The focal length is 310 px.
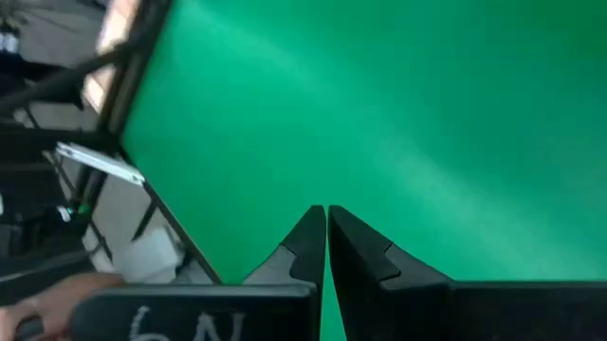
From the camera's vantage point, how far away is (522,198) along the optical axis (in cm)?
28.6

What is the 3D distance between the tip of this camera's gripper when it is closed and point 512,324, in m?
0.07

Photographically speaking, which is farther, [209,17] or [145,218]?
[145,218]

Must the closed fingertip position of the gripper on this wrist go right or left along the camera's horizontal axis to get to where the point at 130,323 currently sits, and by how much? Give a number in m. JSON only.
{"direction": "left", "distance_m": 0.030}

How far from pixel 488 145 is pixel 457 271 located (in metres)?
0.13

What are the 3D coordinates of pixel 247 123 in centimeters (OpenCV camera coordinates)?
(-8.1, -6.5, 45.9)

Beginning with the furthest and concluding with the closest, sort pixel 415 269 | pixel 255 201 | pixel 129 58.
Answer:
pixel 129 58, pixel 255 201, pixel 415 269

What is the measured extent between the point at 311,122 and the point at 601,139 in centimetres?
28.1

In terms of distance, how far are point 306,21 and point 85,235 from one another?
709 millimetres

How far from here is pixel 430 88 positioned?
32.3 centimetres

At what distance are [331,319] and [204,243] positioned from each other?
0.25 metres

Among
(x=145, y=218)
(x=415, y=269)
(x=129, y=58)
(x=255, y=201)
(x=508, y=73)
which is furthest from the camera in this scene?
(x=145, y=218)

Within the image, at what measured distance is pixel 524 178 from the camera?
0.936 feet

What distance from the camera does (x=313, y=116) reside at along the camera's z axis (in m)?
0.40

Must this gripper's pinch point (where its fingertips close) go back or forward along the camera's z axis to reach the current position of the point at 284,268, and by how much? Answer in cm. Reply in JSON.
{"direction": "back", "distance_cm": 4.6}

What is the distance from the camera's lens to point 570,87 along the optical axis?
264 mm

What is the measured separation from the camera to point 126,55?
0.54 meters

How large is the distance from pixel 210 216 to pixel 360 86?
0.32 meters

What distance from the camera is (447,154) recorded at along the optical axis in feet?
1.04

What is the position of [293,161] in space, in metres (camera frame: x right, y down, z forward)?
(-0.011, -0.008, 0.418)

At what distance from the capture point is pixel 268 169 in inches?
17.36

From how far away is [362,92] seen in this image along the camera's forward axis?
36.2 cm

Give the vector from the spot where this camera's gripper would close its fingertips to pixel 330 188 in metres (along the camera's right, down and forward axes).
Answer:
(0.026, 0.007, 0.281)

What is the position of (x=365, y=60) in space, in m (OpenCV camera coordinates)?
(0.075, -0.125, 0.358)

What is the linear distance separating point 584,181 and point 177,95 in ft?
1.82

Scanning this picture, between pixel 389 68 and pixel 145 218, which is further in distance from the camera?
pixel 145 218
